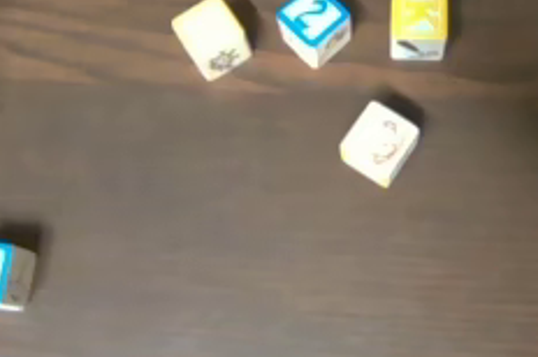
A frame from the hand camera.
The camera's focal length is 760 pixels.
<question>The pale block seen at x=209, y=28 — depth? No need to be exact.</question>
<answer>40 centimetres</answer>
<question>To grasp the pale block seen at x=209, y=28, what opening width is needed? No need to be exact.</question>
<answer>3 centimetres</answer>
